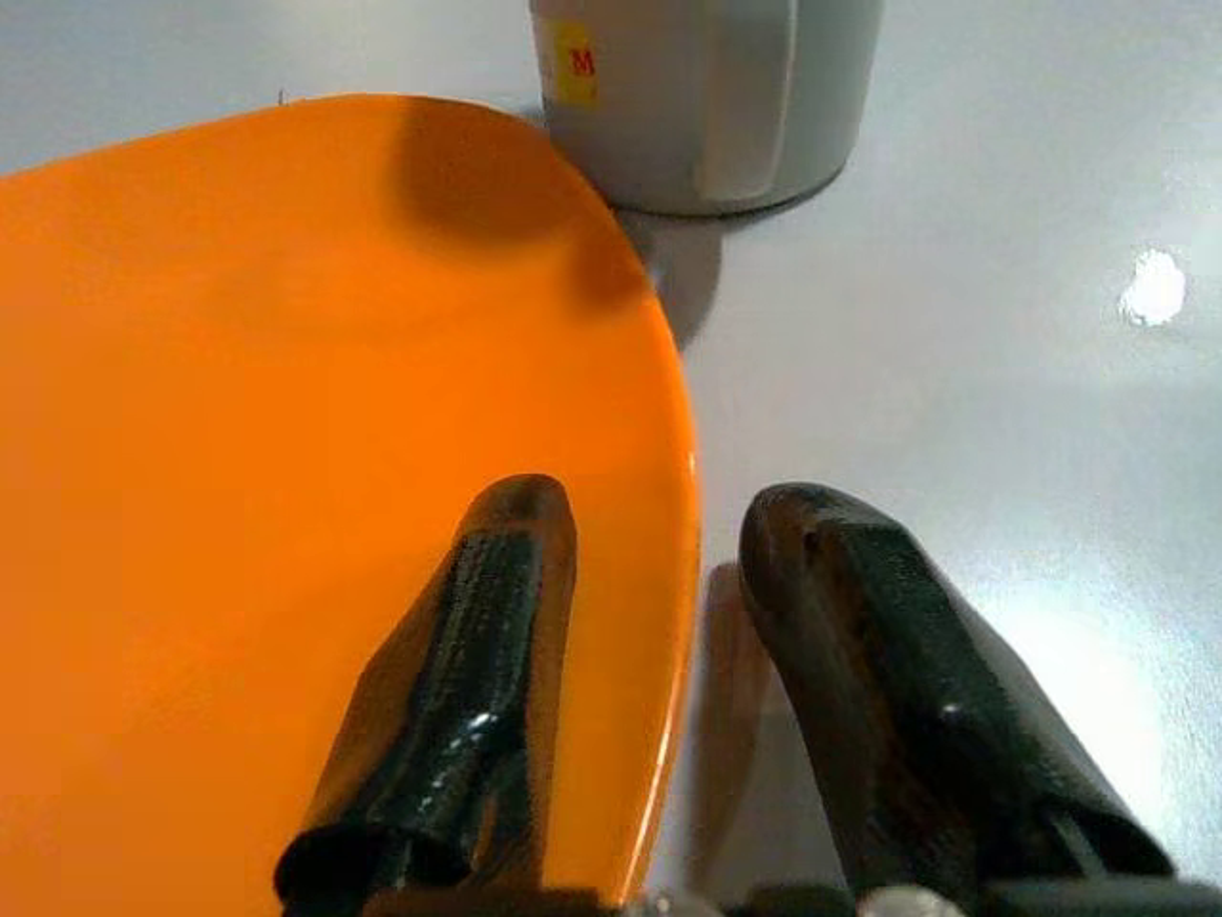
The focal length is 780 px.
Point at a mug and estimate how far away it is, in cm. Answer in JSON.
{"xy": [778, 96], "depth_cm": 12.4}
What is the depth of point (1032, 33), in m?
0.21
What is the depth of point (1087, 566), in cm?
10.8
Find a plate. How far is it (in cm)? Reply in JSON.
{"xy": [298, 323], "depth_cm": 16.1}
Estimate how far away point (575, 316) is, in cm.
13.8
